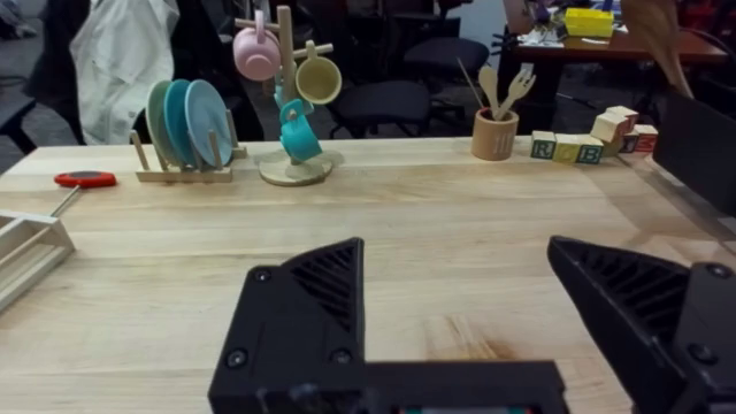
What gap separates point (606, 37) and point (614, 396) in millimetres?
1683

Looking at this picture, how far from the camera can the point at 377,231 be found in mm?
479

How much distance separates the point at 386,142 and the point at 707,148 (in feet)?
1.313

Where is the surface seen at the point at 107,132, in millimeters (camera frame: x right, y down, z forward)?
(-762, -233, 1241)

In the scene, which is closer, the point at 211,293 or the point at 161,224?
the point at 211,293

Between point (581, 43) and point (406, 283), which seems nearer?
point (406, 283)

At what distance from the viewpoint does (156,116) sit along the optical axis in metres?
0.513

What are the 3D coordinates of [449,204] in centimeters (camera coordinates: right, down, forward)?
(10.5, -0.9, 52.2)

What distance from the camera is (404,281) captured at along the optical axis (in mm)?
415

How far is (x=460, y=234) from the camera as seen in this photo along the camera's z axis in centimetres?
47.5

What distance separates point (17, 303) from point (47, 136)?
8.644 feet

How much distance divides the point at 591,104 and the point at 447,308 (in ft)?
10.573

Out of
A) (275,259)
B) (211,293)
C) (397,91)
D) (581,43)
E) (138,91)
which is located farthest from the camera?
(397,91)

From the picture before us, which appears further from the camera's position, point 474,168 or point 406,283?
point 474,168

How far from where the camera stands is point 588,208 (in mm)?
511

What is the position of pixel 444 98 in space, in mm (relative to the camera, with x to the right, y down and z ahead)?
(583, -830, 3069)

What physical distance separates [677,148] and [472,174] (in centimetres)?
23.7

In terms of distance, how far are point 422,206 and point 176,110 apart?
0.327 meters

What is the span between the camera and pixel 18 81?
9.813ft

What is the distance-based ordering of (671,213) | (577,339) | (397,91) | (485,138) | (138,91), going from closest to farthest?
(577,339)
(671,213)
(485,138)
(138,91)
(397,91)

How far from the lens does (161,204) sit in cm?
53.5

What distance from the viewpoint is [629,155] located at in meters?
0.620

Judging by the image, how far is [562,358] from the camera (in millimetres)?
344
